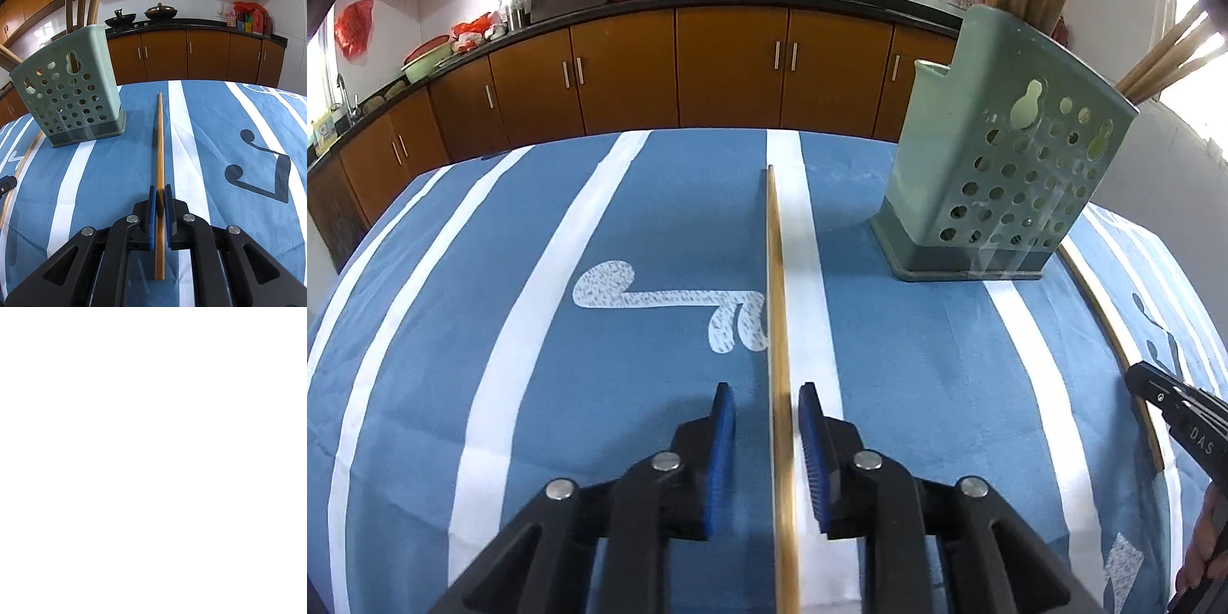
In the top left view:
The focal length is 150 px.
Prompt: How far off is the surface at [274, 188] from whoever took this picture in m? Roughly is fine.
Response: 0.11 m

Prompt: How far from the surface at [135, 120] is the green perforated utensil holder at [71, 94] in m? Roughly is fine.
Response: 0.10 m

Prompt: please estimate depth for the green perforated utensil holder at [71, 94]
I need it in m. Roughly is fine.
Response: 0.14 m

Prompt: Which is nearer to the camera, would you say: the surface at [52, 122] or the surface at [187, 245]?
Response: the surface at [187, 245]

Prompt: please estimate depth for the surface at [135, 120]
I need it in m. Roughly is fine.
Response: 0.21 m

